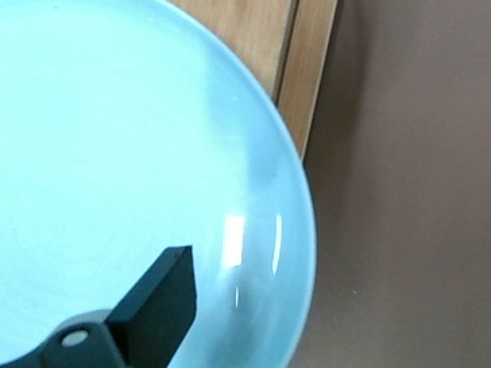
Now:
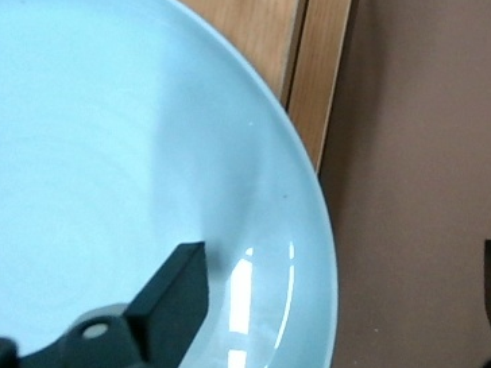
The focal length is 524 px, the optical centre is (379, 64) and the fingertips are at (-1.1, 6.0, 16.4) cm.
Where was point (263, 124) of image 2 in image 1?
[257, 116]
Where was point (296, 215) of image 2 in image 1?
[282, 191]
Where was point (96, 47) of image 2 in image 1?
[117, 49]
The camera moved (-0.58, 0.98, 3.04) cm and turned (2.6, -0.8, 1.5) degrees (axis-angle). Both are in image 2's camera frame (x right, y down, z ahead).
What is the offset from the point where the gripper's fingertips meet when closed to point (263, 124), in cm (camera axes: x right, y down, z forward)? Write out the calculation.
Same point in image 1: (257, 116)
Lens distortion: small
Without the rotation = (257, 116) rotated by (-2.6, 0.8, -1.5) degrees = (266, 143)
Shift in y = 143 - 124 = 19 px
Pixels from centre = 143 - 64 = 79 px
Depth = (focal length · move down - pixels from centre · move ahead) / shift = (524 · 0.98 - 79 · 3.04) / 19 = (513.52 - 240.16) / 19 = 273.36 / 19 = 14.4 cm
Right of the camera = (x - centre x) · depth / focal length = (263 - 379) · 14.4 / 524 = -3.2 cm
Down from the camera = (y - centre y) · depth / focal length = (124 - 64) · 14.4 / 524 = 1.6 cm
Offset = (right, down, depth) - fingertips = (-3.2, 1.6, 14.4) - (-1.1, 6.0, 16.4) = (-2.1, -4.4, -2.0) cm
Between the fingers? no
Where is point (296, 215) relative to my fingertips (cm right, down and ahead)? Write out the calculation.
Same point in image 1: (282, 191)
Lens distortion: small
Without the rotation = (282, 191) rotated by (-2.6, 0.8, -1.5) degrees = (292, 219)
Shift in x = 292 - 296 = -4 px, too small to triangulate
Estimated depth ≈ 14.8 cm
Right of the camera = (x - centre x) · depth / focal length = (296 - 379) · 14.8 / 524 = -2.3 cm
Down from the camera = (y - centre y) · depth / focal length = (215 - 64) · 14.8 / 524 = 4.3 cm
Offset = (right, down, depth) - fingertips = (-2.3, 4.3, 14.8) - (-1.1, 6.0, 16.4) = (-1.2, -1.7, -1.6) cm
Between the fingers? no
